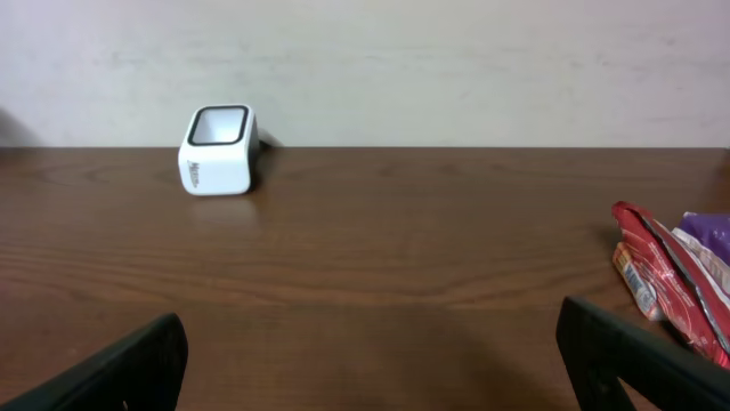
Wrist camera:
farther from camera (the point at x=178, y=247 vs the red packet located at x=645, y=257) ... The point at x=178, y=247.
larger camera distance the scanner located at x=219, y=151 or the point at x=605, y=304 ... The scanner located at x=219, y=151.
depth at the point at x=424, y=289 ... 13.2 inches.
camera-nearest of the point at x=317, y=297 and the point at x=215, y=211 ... The point at x=317, y=297.
